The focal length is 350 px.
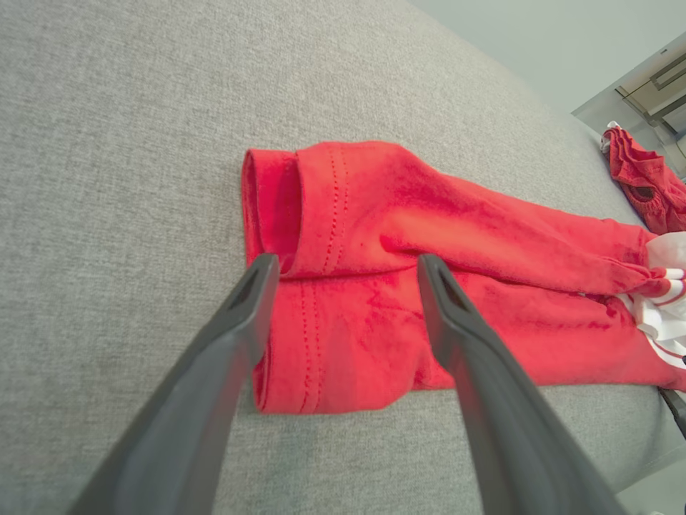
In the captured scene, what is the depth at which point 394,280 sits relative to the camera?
0.156 meters

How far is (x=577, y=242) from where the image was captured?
9.98 inches

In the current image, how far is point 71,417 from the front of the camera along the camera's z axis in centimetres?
9.7

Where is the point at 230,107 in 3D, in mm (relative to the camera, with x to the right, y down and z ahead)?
(-49, -66, 150)

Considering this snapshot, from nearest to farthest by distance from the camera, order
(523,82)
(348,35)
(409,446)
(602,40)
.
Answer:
(409,446) → (348,35) → (523,82) → (602,40)

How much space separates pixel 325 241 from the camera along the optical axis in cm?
11.9

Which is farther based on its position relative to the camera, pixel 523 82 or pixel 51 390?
pixel 523 82

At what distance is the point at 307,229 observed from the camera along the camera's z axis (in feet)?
0.378

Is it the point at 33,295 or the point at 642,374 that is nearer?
the point at 33,295

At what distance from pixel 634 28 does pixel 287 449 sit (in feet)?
3.161

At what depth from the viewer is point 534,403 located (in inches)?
2.49

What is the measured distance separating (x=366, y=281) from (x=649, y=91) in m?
3.904

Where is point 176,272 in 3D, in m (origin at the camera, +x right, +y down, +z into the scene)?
(-0.058, 0.005, 0.119)

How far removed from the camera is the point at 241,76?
159 mm

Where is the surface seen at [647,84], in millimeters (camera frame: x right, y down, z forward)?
(2474, -1409, 2723)

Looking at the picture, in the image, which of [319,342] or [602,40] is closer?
[319,342]

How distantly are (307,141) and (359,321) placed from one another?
0.293 feet

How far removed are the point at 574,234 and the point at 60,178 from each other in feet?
0.981

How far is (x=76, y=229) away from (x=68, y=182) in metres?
0.016

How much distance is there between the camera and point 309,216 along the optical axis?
0.115m

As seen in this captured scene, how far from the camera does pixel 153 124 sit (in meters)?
0.129

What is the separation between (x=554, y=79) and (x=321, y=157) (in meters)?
0.890

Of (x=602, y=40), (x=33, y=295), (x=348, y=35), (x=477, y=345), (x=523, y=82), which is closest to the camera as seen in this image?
(x=477, y=345)
